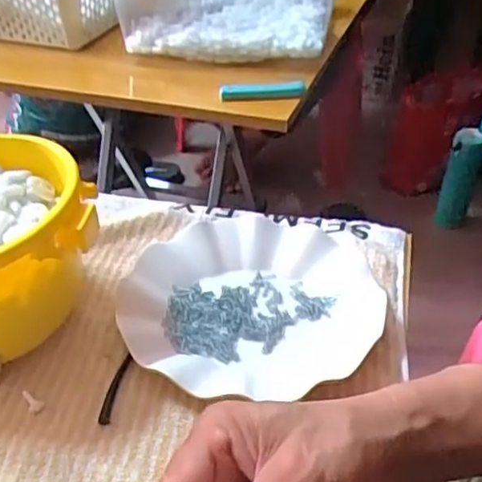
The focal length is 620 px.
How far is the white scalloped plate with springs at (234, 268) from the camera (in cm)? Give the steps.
Edges: (114, 310), (387, 310)
True span ≈ 20.0 cm
Apparent span = 387 - 114 = 273 px
Depth = focal length · true span / apparent span = 620 · 20.0 / 273 = 45.4 cm
